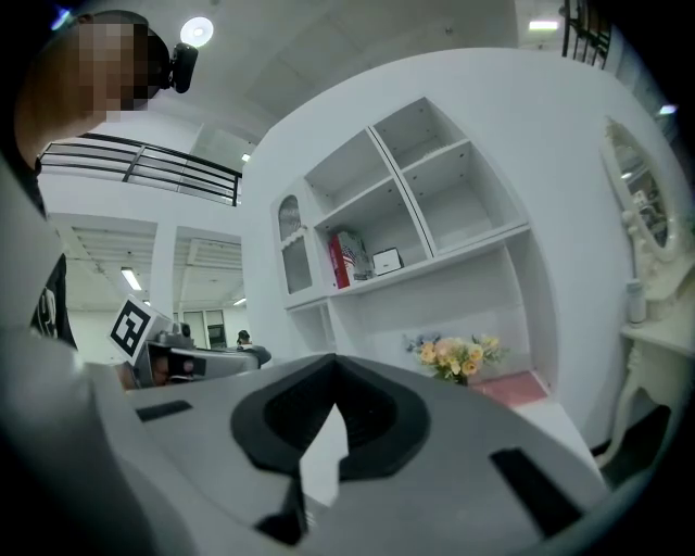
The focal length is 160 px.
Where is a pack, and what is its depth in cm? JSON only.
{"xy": [388, 261], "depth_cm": 52.1}
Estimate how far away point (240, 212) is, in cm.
189.0
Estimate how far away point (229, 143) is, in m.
2.961
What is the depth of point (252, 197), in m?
1.723
